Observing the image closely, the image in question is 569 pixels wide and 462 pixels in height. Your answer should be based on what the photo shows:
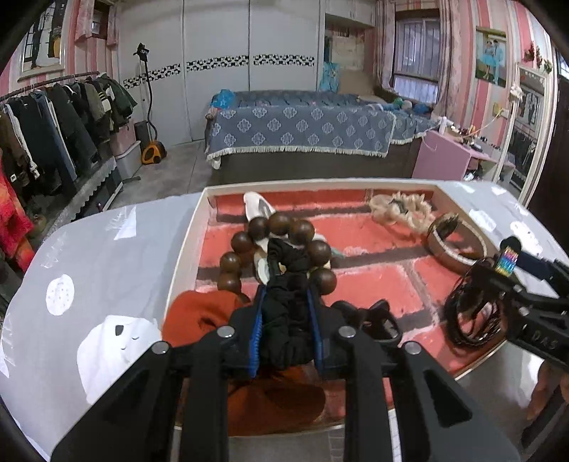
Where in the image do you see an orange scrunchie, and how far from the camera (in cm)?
[202,316], 9.8 cm

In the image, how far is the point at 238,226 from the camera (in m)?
0.24

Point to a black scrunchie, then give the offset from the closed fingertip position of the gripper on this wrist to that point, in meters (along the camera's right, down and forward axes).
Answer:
(288, 320), offset (0.002, 0.006, -0.033)

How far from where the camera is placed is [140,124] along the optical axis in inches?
84.31

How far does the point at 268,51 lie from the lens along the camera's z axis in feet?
7.53

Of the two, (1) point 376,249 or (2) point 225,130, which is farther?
(2) point 225,130

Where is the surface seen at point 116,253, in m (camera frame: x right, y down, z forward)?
(-0.194, 0.023, 0.196)

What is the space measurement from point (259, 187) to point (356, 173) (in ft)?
5.00

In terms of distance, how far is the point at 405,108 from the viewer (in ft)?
7.31

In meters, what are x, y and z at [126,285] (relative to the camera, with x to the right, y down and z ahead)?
(-0.152, 0.050, 0.166)

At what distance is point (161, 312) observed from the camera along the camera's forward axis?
150 millimetres

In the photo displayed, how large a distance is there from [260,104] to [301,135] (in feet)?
4.33

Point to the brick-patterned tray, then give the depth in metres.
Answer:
(188, 248), 0.178 metres

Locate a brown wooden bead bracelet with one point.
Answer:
[277,227]

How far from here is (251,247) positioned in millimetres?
174

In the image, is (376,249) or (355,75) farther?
(355,75)

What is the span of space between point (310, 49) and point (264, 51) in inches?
27.52

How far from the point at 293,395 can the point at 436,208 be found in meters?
0.32

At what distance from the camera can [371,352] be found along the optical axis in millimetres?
63

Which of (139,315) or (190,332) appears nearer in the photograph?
(190,332)

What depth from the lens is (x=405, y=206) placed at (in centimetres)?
24.5
